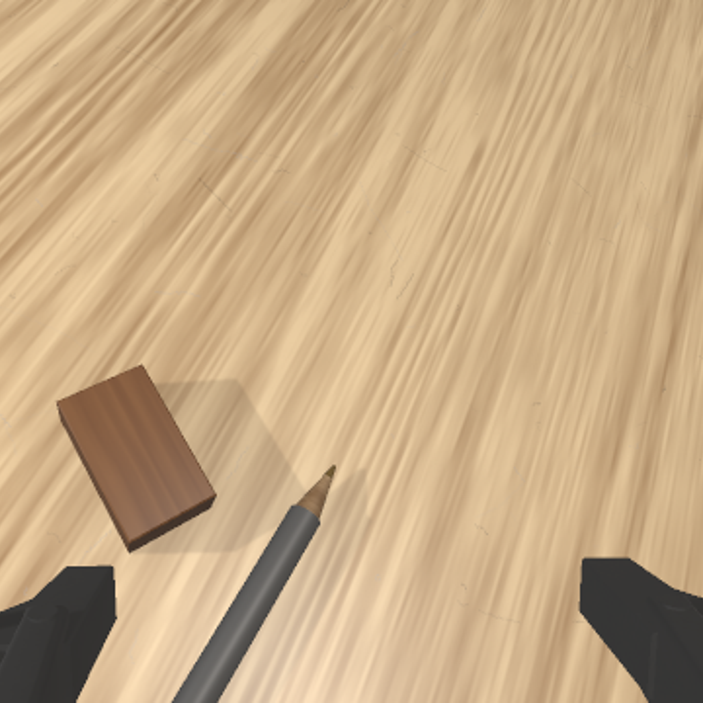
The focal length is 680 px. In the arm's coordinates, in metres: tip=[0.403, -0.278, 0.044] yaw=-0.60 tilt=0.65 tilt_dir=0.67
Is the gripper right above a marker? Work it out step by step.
Marker: at (254, 598)
Going straight down, the gripper lands at: (257, 634)
Error right in the picture ≈ -0.003 m
Error up in the picture ≈ 0.009 m
Picture right, in the arm's axes = (cos(yaw), sin(yaw)) = (cos(-0.60), sin(-0.60)) = (0.825, -0.565)
Picture up, in the arm's axes = (-sin(yaw), cos(yaw)) = (0.565, 0.825)
Move = error right × picture right + error up × picture up = -0.003 × (0.825, -0.565) + 0.009 × (0.565, 0.825) = (0.003, 0.009) m
Target = tip + move = (0.403, -0.278) + (0.003, 0.009) = (0.406, -0.269) m
Distance to move = √(0.003² + 0.009²) = 0.009 m
Lined up (within 0.02 m)? 0.009 < 0.02, so yes
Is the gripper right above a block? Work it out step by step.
Block: at (135, 457)
Going straight down, the gripper lands at: (257, 634)
Error right in the picture ≈ -0.044 m
Error up in the picture ≈ 0.051 m
Picture right, in the arm's axes = (cos(yaw), sin(yaw)) = (cos(-0.60), sin(-0.60)) = (0.825, -0.565)
Picture up, in the arm's axes = (-sin(yaw), cos(yaw)) = (0.565, 0.825)
Move = error right × picture right + error up × picture up = -0.044 × (0.825, -0.565) + 0.051 × (0.565, 0.825) = (-0.007, 0.067) m
Target = tip + move = (0.403, -0.278) + (-0.007, 0.067) = (0.396, -0.211) m
Distance to move = √((-0.007)² + 0.067²) = 0.067 m
Lined up (within 0.02 m)? 0.067 ≥ 0.02, so no
